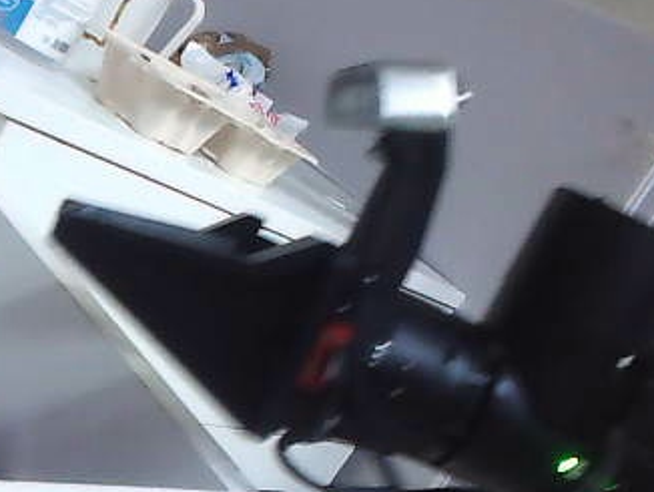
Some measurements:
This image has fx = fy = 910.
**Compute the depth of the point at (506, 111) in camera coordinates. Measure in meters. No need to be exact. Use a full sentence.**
The point at (506, 111) is at a depth of 0.98 meters.

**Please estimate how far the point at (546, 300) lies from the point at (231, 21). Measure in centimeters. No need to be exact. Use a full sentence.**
Going straight from the point at (546, 300) to the point at (231, 21) covers 97 centimeters.

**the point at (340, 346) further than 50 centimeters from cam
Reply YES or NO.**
NO

